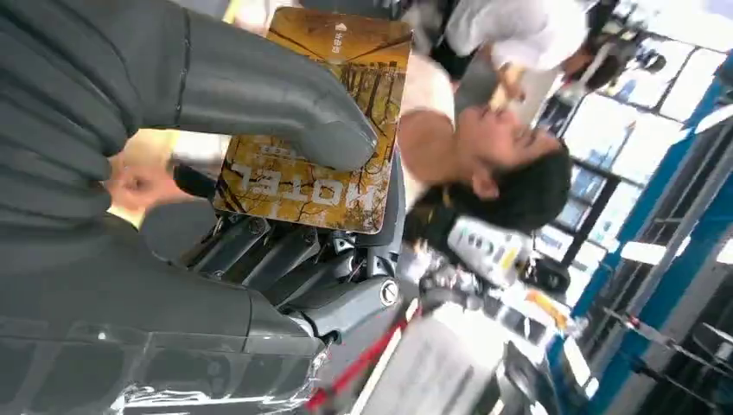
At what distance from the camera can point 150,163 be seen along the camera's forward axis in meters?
0.521

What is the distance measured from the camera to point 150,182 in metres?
0.523

